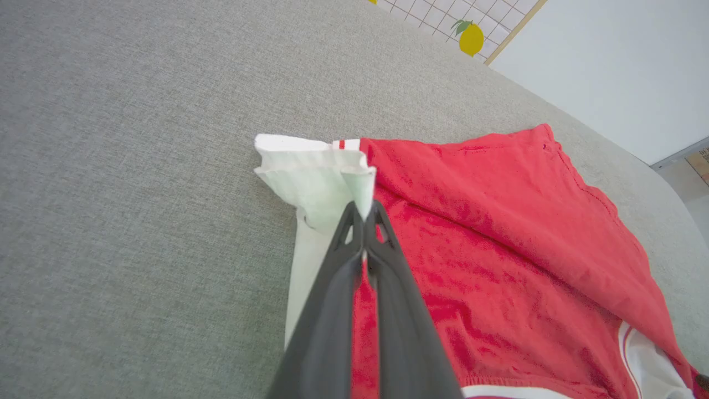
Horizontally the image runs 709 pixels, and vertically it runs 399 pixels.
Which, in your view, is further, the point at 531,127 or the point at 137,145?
the point at 531,127

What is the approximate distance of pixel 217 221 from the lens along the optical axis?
0.154 meters

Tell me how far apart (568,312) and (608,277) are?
0.053 metres

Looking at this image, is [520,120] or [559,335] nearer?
[559,335]

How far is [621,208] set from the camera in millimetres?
329

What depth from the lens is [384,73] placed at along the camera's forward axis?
269 mm

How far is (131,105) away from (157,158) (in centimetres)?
4.3

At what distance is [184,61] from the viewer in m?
0.192

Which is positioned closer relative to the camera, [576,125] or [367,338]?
[367,338]

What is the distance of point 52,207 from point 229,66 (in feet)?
0.459

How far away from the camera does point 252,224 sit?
160 mm

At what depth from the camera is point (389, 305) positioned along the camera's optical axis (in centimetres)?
6.5

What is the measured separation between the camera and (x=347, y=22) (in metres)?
0.294

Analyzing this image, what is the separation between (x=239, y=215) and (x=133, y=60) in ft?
0.441

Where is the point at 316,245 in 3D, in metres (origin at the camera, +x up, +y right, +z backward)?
(-0.033, -0.021, -0.155)

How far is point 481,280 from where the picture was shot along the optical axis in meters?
0.190

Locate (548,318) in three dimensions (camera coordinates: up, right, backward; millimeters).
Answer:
(-98, 146, -195)
